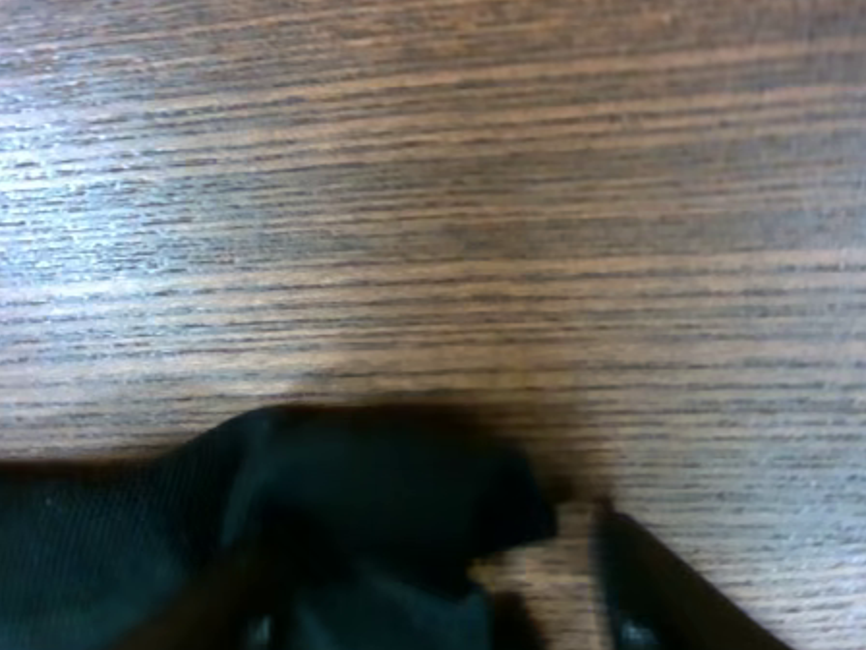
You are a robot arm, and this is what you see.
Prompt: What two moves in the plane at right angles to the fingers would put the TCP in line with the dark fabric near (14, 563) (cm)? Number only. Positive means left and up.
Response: (7.2, -0.9)

